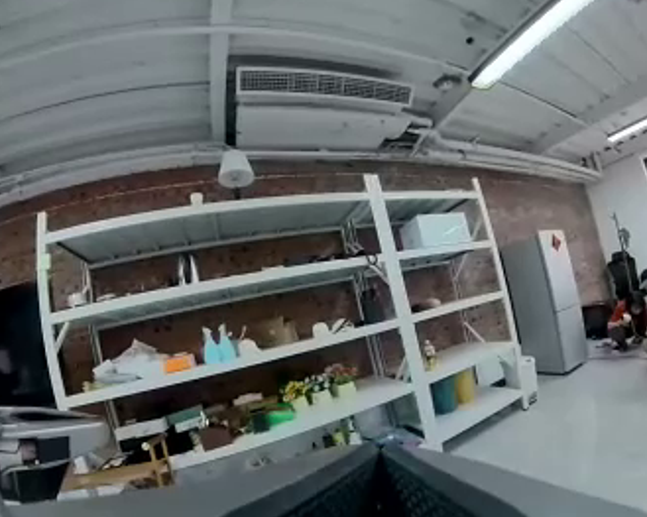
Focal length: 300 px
What is the distance between the surface at (480,287) and the surface at (429,87), measured point to point?
Answer: 1.92 m
What is the distance between the surface at (144,191) and the surface at (356,77), measured point to point?
Answer: 1.68 m
What is the distance between the surface at (203,252) and the surface at (549,472), measured point to point?
Answer: 2.54 m
Do you think the surface at (480,287) or the surface at (429,87) is closer to the camera?
Answer: the surface at (429,87)
Tell me how far into the scene the surface at (549,472) sits, measured from the camera.
Answer: 0.97 m
